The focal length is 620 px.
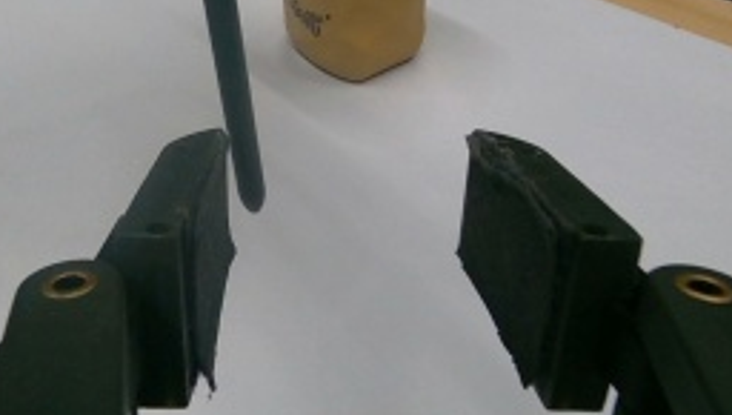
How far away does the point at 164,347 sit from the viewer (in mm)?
74

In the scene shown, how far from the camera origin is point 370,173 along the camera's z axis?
11.51 inches

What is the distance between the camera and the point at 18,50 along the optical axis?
0.353 metres

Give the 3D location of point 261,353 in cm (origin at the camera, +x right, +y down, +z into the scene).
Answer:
(-3.8, 5.2, 22.6)

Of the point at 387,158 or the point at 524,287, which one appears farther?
the point at 387,158

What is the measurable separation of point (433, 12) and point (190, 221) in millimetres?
349

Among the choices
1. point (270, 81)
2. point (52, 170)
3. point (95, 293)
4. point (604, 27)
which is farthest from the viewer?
point (604, 27)

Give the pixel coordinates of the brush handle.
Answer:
(227,55)

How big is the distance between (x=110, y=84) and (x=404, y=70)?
0.547ft

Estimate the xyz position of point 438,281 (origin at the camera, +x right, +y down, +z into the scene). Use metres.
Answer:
(0.028, 0.029, 0.252)

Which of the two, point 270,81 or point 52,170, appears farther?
point 270,81

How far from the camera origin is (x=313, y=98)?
1.082 feet

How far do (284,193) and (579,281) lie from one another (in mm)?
213

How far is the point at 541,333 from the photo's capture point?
0.273ft

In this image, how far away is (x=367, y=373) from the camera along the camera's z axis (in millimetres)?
224

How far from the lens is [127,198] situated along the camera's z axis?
0.901ft

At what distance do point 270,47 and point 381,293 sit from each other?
185mm

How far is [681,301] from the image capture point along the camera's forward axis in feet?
0.231
